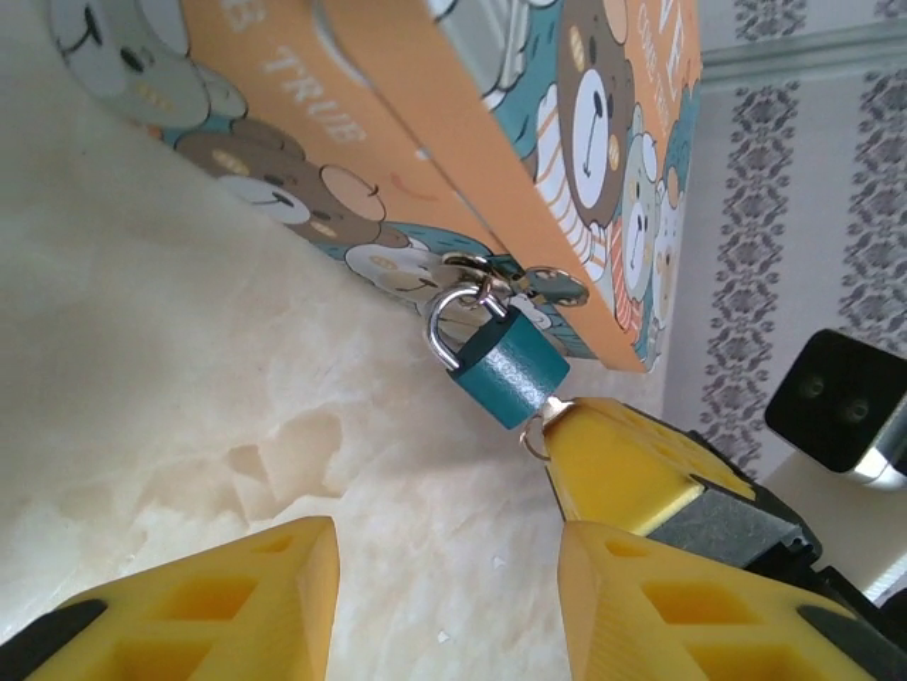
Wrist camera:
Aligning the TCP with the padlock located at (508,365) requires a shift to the right.
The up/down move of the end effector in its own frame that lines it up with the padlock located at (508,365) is 6 mm up.
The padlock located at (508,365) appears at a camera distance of 140 mm.
